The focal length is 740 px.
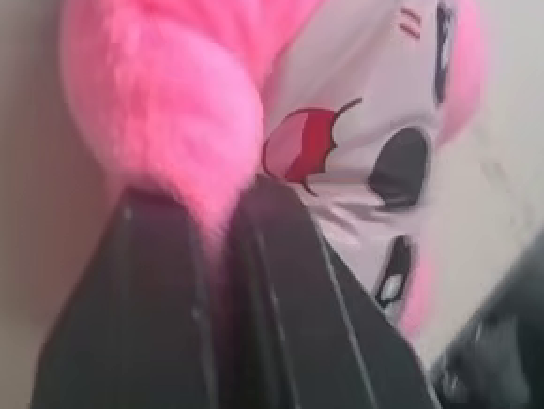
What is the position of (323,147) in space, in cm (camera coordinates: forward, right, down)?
(11.3, 0.7, -0.9)

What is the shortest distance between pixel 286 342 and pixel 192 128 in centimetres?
2.7

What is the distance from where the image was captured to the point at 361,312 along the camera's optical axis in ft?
0.23

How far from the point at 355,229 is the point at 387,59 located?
0.088 ft

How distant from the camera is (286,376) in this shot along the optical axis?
6.3cm

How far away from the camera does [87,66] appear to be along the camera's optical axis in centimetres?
8.7

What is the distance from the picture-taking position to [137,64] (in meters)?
0.08

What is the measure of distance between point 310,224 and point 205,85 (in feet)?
0.07

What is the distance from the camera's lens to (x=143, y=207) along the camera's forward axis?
0.248ft

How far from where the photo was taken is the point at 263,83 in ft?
0.34

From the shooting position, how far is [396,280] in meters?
0.13

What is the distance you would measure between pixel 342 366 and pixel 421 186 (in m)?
0.07

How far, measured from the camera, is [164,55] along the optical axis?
8.3 centimetres

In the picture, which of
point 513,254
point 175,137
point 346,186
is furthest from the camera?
point 513,254

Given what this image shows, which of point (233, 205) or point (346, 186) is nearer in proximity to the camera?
point (233, 205)

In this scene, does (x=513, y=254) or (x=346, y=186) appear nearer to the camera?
(x=346, y=186)

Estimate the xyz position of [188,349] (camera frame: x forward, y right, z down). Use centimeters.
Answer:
(6.3, -0.7, 1.2)

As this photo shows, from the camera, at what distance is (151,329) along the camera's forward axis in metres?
0.06

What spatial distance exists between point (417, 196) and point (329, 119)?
23 mm

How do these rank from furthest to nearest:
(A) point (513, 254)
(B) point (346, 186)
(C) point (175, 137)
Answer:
(A) point (513, 254), (B) point (346, 186), (C) point (175, 137)

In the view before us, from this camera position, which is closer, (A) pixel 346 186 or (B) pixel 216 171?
(B) pixel 216 171

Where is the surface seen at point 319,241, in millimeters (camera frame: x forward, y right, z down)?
(76, 4, 4)
